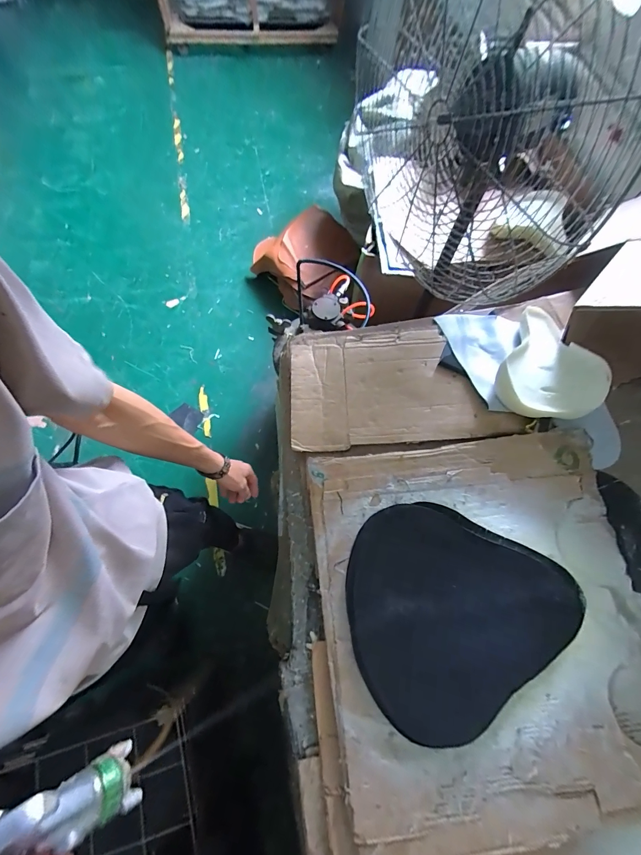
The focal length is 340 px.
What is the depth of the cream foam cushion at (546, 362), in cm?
67.4
